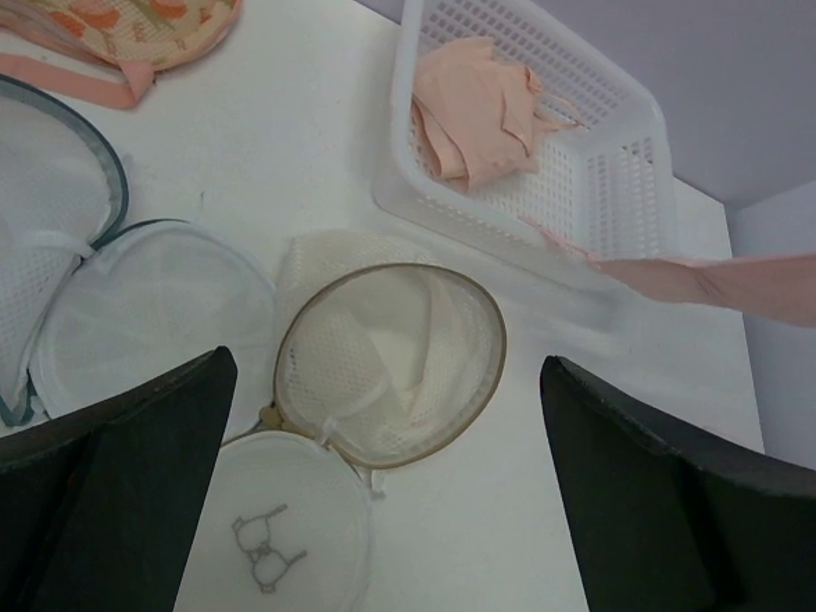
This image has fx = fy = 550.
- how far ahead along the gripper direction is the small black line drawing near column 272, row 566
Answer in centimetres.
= 1.2
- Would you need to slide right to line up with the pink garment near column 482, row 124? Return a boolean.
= True
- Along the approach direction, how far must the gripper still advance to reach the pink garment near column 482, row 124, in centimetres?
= 38.7
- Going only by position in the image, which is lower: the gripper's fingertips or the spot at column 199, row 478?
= The spot at column 199, row 478
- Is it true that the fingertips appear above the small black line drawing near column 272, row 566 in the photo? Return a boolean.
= True
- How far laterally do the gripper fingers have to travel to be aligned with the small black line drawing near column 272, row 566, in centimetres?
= left by 8.7
